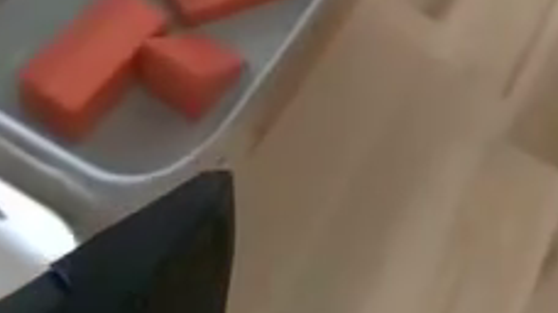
Query: If the orange cube at (192, 67) were pushed a little toward the right edge of the frame, would it get farther from the centre?
Result: no
Query: In a left-right mirrored copy of the photo, which side of the orange cube at (192, 67) is the orange block at (79, 77) on, left or right?
Result: right
Query: Would pulling the orange block at (79, 77) to the left bring it closer to the centre of the photo?
Result: no
